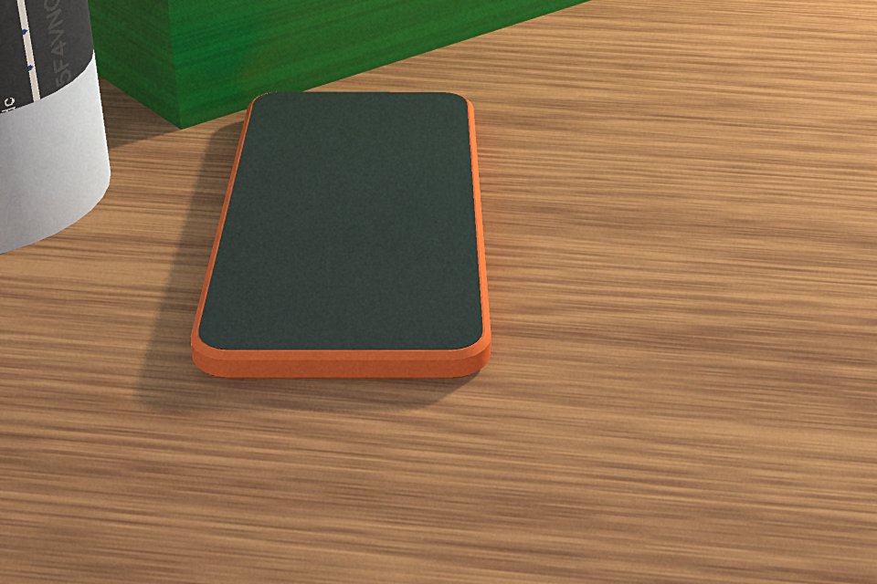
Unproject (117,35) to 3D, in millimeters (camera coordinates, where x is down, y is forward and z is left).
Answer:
(-85, 450, 106)

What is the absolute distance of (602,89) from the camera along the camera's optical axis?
0.466 meters

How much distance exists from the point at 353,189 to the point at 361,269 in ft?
0.142

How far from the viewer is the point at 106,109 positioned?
0.450m

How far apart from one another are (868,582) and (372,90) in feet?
0.837

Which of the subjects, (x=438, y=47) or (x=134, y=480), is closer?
(x=134, y=480)

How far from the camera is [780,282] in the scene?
36.3 cm

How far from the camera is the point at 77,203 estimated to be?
386mm

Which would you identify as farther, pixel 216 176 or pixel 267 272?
pixel 216 176

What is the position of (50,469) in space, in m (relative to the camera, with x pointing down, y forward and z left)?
(0.038, 0.297, 0.084)

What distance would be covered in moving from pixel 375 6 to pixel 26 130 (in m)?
0.148

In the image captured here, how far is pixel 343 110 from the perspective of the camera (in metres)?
0.431

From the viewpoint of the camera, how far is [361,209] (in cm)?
37.8

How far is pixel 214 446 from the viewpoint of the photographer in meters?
0.304

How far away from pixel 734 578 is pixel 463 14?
0.917 ft

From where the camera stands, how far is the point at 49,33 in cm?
35.8

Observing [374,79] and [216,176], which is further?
[374,79]

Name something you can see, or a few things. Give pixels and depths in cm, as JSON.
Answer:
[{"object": "phone", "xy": [349, 242], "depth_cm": 36.3}]
